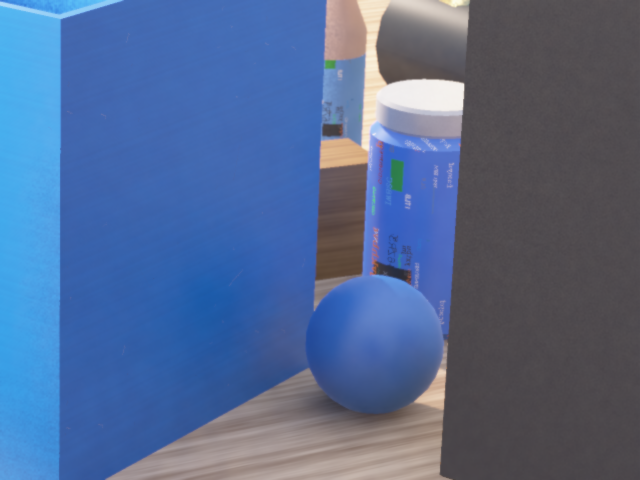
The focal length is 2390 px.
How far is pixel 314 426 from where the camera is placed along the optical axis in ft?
3.744

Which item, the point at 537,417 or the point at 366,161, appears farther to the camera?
the point at 366,161

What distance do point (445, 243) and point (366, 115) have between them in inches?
16.16

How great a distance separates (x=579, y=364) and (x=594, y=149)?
8.1 centimetres

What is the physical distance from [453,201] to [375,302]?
11.1 cm

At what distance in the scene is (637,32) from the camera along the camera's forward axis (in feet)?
2.663

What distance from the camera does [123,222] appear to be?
1046mm

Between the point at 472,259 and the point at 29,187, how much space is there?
0.228 metres

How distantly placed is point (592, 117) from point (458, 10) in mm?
528

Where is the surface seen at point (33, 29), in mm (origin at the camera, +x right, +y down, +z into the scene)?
(-118, -87, 987)

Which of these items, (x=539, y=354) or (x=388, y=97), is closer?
(x=539, y=354)

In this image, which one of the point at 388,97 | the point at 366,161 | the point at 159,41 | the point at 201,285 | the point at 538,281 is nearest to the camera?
the point at 538,281

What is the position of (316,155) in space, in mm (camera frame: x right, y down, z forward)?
(-2, -41, 1169)

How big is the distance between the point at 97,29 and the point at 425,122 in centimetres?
25.3

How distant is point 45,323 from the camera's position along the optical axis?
1.027 meters

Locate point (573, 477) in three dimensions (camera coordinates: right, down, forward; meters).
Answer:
(0.093, 0.087, 0.874)

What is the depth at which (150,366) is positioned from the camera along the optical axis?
1.088 metres

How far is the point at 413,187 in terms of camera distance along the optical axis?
3.985 feet

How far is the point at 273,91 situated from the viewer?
1124 mm

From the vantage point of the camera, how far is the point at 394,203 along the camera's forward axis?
48.13 inches

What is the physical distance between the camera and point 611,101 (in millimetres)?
824

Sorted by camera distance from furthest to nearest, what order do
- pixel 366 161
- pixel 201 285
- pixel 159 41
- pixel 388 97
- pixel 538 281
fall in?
1. pixel 366 161
2. pixel 388 97
3. pixel 201 285
4. pixel 159 41
5. pixel 538 281
